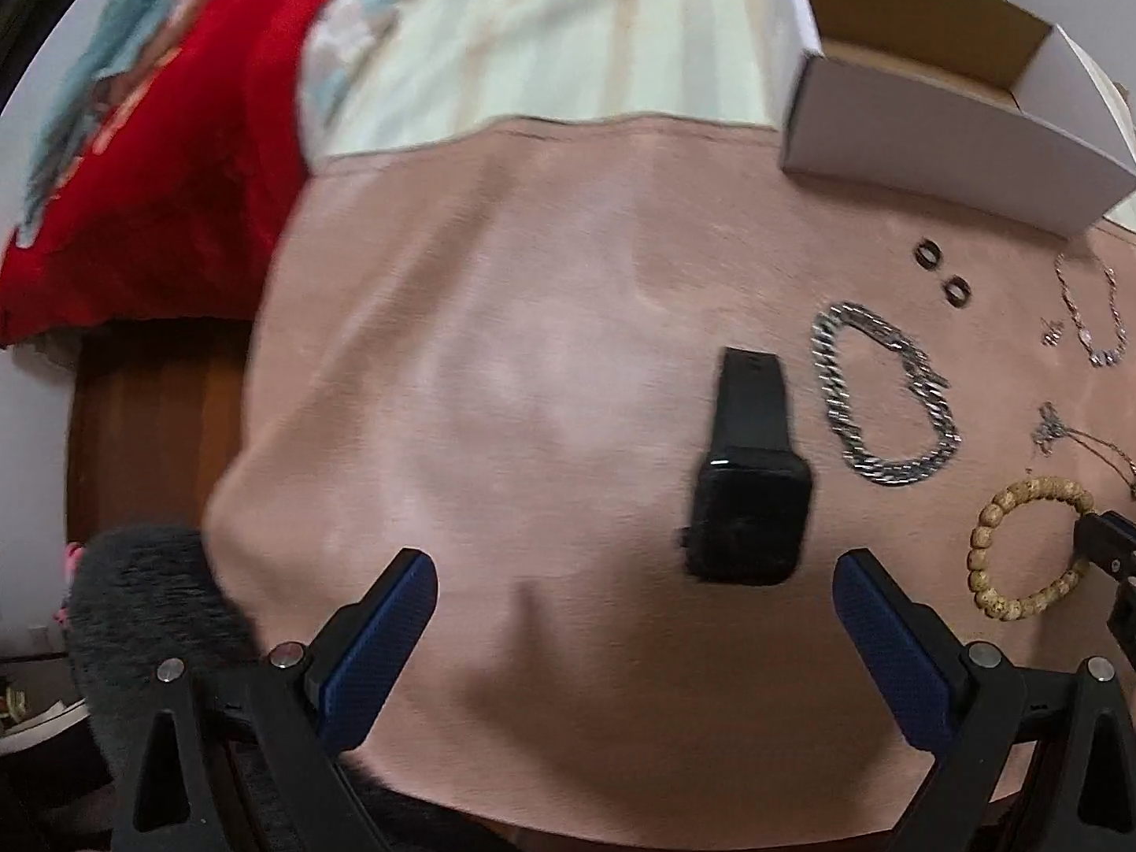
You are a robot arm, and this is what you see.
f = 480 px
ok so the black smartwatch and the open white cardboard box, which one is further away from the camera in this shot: The open white cardboard box
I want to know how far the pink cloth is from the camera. Approximately 17.9 cm
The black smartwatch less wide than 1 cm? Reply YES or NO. NO
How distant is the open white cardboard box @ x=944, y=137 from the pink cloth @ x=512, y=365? Approximately 19.8 cm
